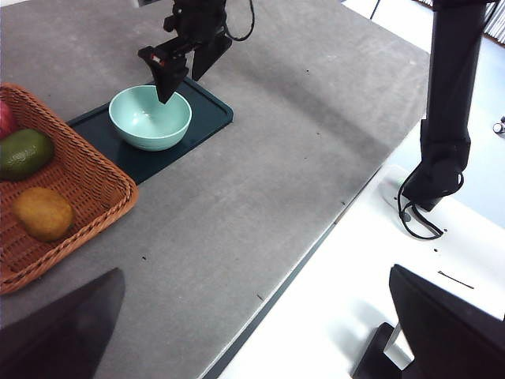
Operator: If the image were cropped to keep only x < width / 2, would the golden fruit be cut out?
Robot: No
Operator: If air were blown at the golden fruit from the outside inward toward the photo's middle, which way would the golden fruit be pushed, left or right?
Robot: Right
